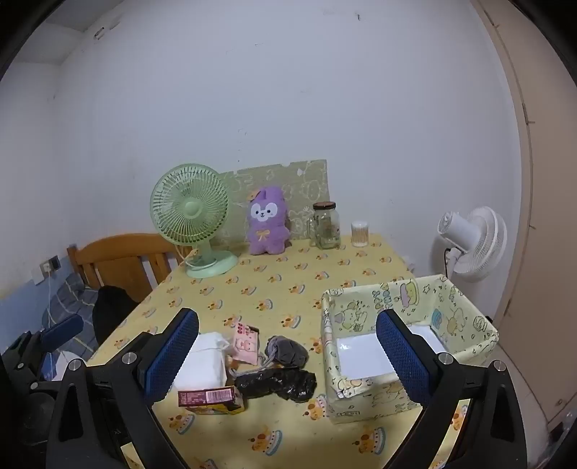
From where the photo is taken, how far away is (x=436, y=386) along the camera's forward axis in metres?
0.051

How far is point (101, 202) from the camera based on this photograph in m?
0.798

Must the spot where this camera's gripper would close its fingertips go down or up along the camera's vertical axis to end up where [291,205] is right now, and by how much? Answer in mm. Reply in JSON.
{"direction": "up", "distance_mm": 188}

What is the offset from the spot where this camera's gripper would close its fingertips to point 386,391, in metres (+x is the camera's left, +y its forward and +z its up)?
(-0.090, 0.029, -0.095)

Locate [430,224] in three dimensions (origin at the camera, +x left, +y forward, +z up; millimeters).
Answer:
(-578, 761, 97)

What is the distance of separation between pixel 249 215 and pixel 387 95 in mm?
675

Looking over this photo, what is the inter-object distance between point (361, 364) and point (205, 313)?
336mm

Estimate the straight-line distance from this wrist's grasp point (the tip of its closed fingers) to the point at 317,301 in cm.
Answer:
33.3

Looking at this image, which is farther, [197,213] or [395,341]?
[197,213]

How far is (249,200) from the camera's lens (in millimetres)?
772

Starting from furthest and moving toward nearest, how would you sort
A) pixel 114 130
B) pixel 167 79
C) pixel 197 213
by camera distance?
pixel 114 130 > pixel 167 79 > pixel 197 213

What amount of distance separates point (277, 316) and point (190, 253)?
0.555m

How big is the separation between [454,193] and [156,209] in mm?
1046

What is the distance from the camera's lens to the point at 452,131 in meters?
0.611

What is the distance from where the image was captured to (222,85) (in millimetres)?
623

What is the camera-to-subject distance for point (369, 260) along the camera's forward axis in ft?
1.928

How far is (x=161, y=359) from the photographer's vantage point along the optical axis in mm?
67

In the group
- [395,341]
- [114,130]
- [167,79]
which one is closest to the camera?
[395,341]

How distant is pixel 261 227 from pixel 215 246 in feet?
0.826

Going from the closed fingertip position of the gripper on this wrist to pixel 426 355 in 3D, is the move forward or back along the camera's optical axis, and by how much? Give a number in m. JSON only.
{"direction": "back", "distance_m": 0.065}

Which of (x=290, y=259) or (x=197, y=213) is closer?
(x=197, y=213)

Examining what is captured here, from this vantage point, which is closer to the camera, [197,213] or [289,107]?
[197,213]

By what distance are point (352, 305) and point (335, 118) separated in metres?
0.639

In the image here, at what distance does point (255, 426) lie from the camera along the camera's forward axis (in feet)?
0.669

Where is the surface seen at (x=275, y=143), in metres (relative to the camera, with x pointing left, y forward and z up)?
(0.039, 0.701, 0.360)

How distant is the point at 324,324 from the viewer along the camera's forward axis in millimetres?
241

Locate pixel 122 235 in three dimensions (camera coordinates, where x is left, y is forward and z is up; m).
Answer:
(0.760, 0.823, 0.063)
